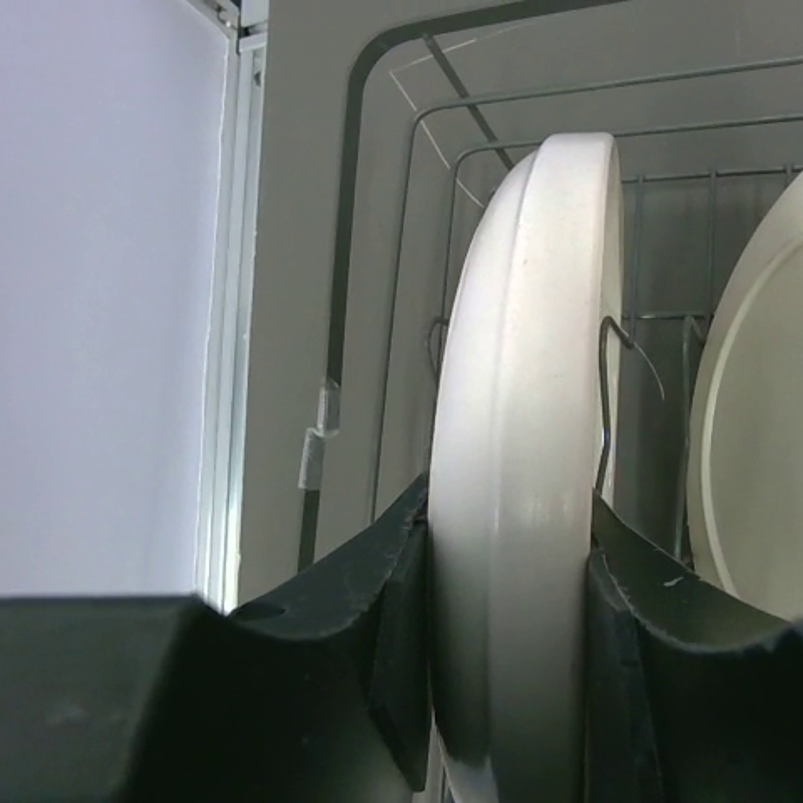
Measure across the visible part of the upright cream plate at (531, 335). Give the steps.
Actual size ≈ 2.7 cm
Edges: (430, 460), (597, 473)
Apparent size = √((597 − 430)² + (473 − 460)²) = 168 px
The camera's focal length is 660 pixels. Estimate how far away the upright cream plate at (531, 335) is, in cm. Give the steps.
Depth = focal length × actual size / apparent size = 660 × 2.7 / 168 = 10.6 cm
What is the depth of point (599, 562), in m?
0.092
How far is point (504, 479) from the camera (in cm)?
9.8
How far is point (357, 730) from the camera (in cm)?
6.1
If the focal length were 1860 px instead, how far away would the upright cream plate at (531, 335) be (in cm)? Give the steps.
Depth = focal length × actual size / apparent size = 1860 × 2.7 / 168 = 29.9 cm
